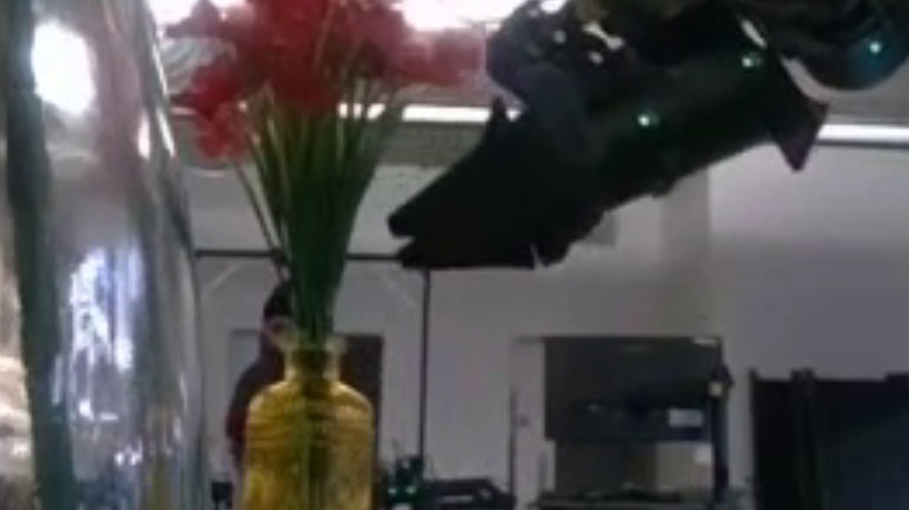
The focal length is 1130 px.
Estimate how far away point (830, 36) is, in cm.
52.7
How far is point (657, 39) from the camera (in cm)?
58.9
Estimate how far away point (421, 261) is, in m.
0.622
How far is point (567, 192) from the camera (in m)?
0.498
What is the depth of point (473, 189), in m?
0.540
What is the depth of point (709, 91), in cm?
55.6
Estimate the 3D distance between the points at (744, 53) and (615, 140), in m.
0.078
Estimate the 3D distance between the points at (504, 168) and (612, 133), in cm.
6.1
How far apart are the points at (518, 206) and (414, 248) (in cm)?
10.5
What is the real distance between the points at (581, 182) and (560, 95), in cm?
3.9
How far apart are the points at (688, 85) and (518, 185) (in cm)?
10.4
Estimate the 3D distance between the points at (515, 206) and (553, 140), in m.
0.045
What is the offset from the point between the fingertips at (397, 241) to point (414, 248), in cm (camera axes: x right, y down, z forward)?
0.9, -0.1, 3.4
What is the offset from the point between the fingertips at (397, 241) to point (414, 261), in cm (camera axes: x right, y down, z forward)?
0.9, 0.6, 3.3
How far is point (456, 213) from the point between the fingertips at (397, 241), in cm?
5.6
